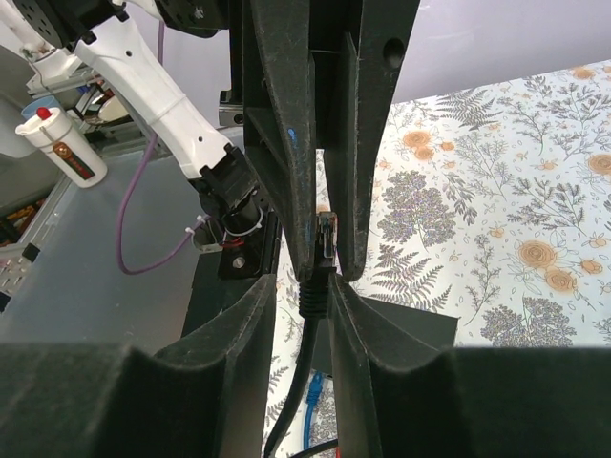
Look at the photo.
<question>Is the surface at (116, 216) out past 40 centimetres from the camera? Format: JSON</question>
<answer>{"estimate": true}</answer>
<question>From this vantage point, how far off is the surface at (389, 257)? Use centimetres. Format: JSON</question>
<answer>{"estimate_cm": 50.6}</answer>
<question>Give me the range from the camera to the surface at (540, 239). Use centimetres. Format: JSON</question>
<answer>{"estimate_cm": 46.1}</answer>
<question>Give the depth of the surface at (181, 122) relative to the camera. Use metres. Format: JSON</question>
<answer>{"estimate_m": 0.460}</answer>
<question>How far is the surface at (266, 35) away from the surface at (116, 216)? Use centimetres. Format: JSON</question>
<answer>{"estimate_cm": 72.5}</answer>
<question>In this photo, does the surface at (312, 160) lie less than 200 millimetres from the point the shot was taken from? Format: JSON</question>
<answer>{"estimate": true}</answer>
